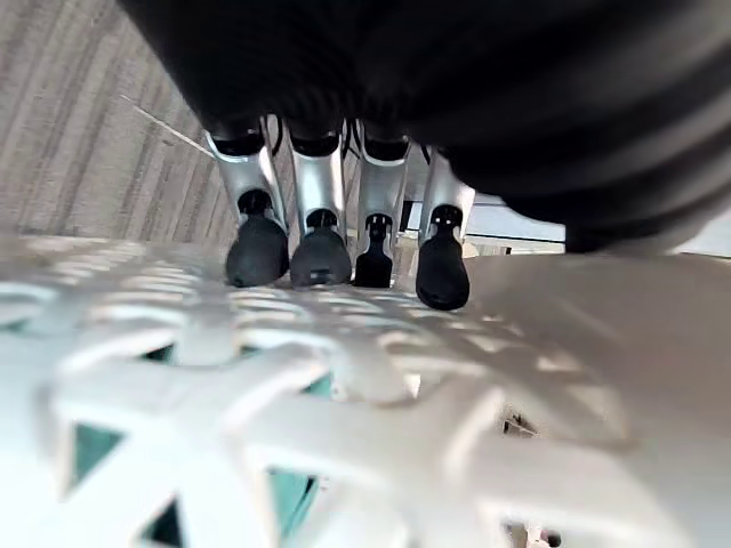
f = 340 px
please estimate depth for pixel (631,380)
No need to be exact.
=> 6cm
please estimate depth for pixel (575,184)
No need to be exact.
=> 7cm
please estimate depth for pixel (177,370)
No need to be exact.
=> 5cm
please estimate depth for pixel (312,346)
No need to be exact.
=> 6cm
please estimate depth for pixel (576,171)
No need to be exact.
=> 7cm
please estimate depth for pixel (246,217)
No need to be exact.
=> 12cm
